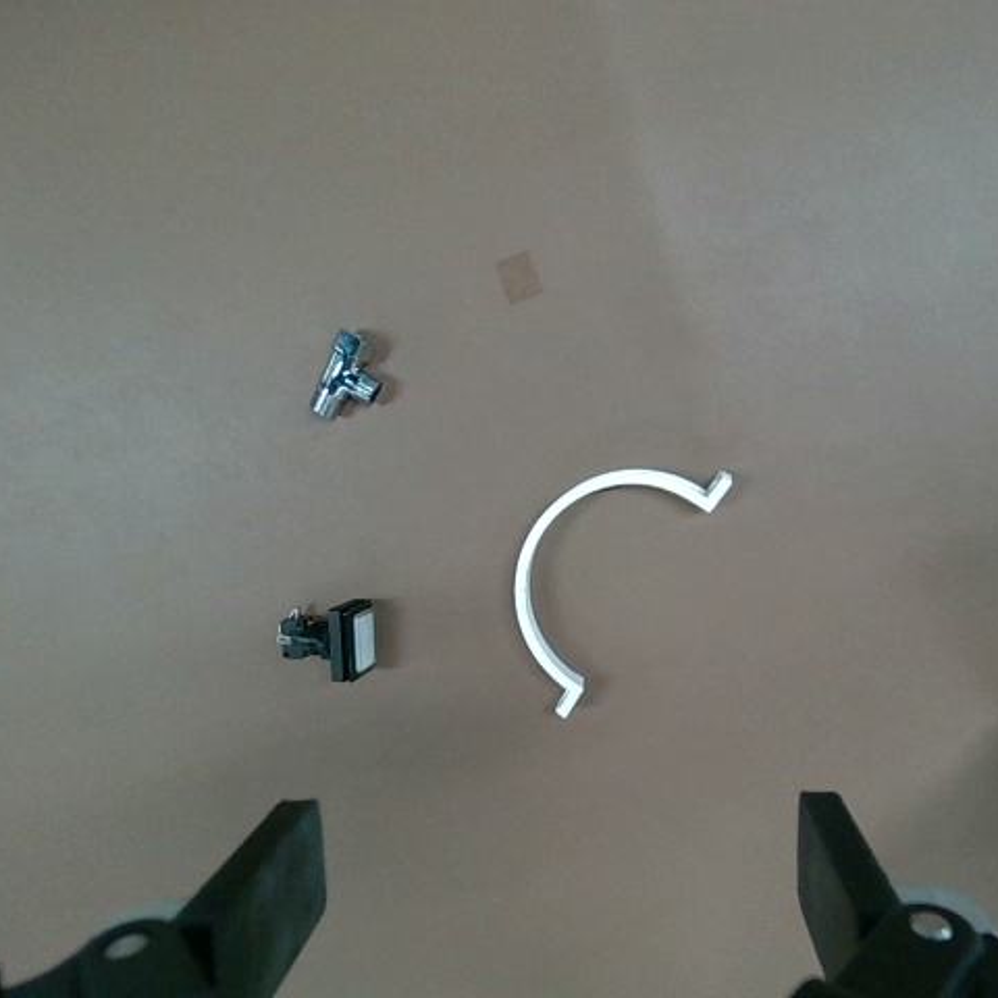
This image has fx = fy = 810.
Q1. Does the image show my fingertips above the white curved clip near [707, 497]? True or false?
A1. false

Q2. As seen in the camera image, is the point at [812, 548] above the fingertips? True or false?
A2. true

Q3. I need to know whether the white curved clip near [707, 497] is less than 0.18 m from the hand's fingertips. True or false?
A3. false

